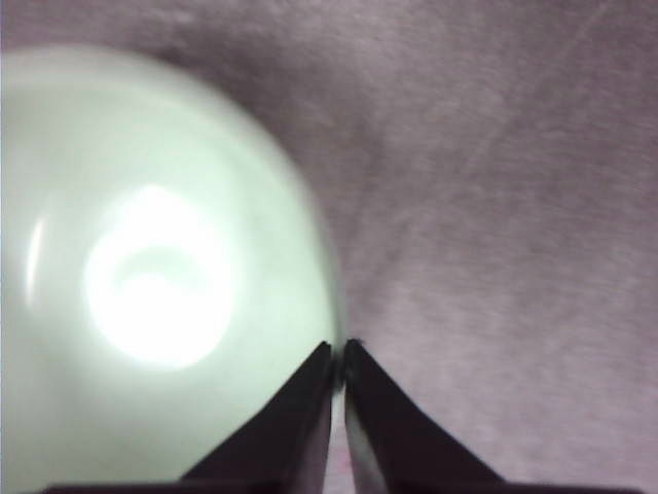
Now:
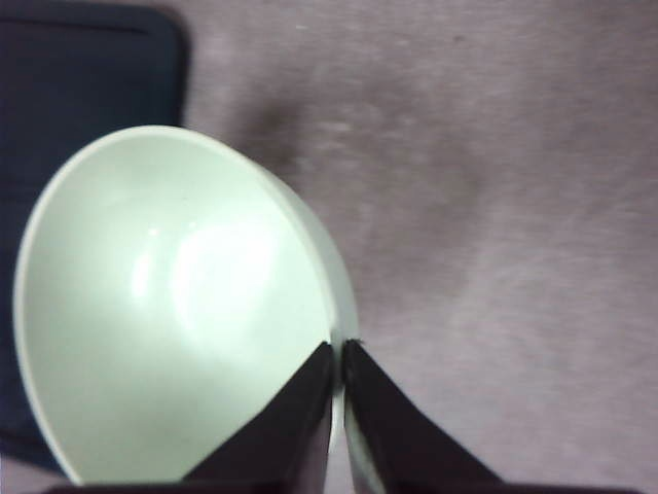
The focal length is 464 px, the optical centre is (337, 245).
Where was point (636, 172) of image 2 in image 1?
[564, 80]
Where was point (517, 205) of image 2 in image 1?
[422, 125]
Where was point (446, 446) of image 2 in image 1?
on the gripper
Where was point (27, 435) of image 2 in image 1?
out of view
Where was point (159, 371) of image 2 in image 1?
out of view
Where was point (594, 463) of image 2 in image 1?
[520, 445]
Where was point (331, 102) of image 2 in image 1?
out of view
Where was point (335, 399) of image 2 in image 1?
moved
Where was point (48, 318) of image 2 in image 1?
out of view
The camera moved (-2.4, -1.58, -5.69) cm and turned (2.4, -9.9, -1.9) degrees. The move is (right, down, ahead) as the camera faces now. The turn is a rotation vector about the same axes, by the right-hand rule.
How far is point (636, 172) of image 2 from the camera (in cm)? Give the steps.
Match in image 1: (564, 80)
Lens distortion: small
Corrected for the turn = (564, 80) rotated by (-2.4, 9.9, 1.9) degrees = (675, 95)
Shift in y = 95 − 172 = -77 px
Pixels from centre = 95 − 245 = -150 px
Depth = (focal length × move down − pixels from centre × move ahead) ÷ shift = (464 × (-1.58) − (-150) × (-5.69)) ÷ (-77) = (-733.12 − 853.5) ÷ (-77) = -1586.62 ÷ (-77) = 20.6 cm
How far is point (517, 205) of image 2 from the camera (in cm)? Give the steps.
Match in image 1: (422, 125)
Lens distortion: small
Corrected for the turn = (422, 125) rotated by (-2.4, 9.9, 1.9) degrees = (511, 145)
Shift in y = 145 − 205 = -60 px
Pixels from centre = 145 − 245 = -100 px
Depth = (focal length × move down − pixels from centre × move ahead) ÷ shift = (464 × (-1.58) − (-100) × (-5.69)) ÷ (-60) = (-733.12 − 569) ÷ (-60) = -1302.12 ÷ (-60) = 21.7 cm
